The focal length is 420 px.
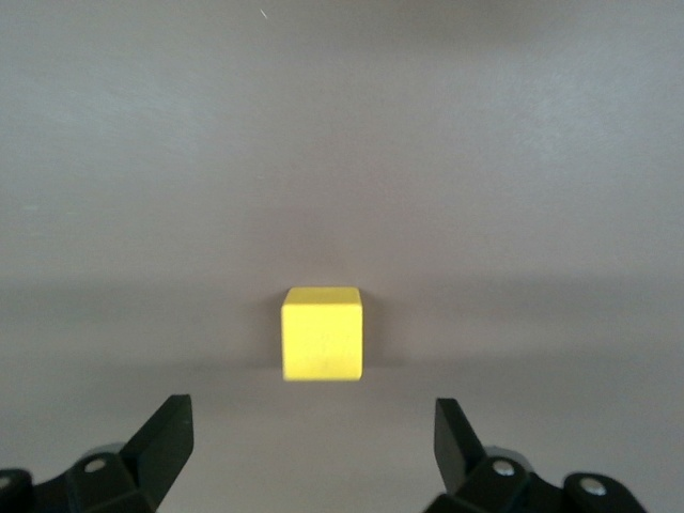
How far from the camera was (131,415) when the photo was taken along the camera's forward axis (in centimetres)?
31.4

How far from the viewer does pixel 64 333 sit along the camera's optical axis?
0.303 metres

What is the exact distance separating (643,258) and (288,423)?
0.291 metres

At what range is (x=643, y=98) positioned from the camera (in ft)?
0.918

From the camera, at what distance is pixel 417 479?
1.067 feet

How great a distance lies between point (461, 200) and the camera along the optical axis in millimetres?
290

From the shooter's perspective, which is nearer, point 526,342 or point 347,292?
point 347,292

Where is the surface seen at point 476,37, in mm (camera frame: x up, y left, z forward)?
(146, -87, 272)

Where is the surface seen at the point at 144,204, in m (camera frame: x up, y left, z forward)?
(0.037, 0.140, 0.288)

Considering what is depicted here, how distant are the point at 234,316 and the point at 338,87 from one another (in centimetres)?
17.7

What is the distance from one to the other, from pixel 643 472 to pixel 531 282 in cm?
18.5

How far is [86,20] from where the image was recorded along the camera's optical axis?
0.880 feet

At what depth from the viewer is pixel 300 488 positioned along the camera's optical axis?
1.069 feet

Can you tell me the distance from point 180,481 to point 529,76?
1.299 feet

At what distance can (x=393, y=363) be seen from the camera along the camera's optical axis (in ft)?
1.015

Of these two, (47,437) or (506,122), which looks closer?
(506,122)
